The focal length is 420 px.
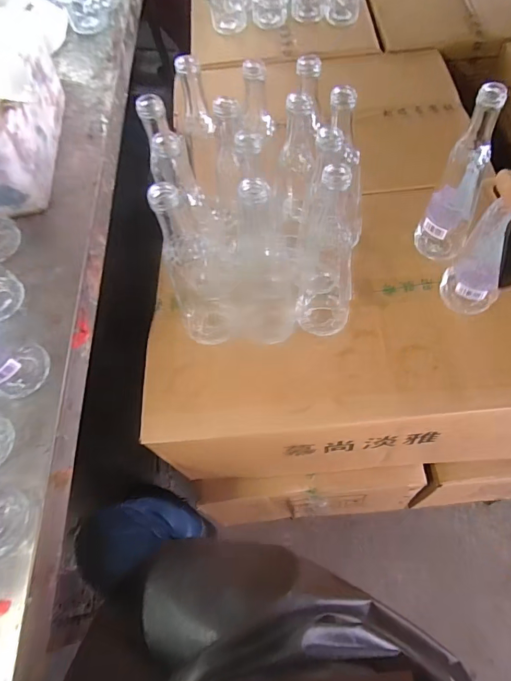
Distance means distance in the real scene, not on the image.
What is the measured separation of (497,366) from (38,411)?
1.718ft

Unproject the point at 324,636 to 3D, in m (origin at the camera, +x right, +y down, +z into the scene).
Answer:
(0.070, 0.297, 0.397)

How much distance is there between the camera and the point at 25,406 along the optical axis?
1.605ft

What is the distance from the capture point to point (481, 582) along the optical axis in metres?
0.883

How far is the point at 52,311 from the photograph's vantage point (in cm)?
54.3

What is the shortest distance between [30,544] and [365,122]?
79.8 centimetres

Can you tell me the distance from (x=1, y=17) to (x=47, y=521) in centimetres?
68.3

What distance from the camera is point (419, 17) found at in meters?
0.913

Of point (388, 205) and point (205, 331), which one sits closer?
point (205, 331)

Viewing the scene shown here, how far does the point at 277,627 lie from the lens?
41.8 centimetres

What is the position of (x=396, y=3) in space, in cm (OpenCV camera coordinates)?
(31.3, -72.8, 93.7)

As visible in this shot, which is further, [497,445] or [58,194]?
[58,194]

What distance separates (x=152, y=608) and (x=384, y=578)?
652mm

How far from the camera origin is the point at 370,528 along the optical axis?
944 mm

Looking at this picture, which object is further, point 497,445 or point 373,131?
point 373,131

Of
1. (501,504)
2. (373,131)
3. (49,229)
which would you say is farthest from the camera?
(501,504)

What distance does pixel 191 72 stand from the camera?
1.699 feet

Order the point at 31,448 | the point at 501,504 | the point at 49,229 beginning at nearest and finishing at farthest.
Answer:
the point at 31,448 → the point at 49,229 → the point at 501,504

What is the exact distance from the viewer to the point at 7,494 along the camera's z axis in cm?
43.0

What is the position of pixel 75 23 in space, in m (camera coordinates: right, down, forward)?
(-0.329, -0.585, 0.854)

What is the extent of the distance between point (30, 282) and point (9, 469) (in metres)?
0.237

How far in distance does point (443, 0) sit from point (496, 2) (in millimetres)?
115

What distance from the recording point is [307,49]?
0.899 meters
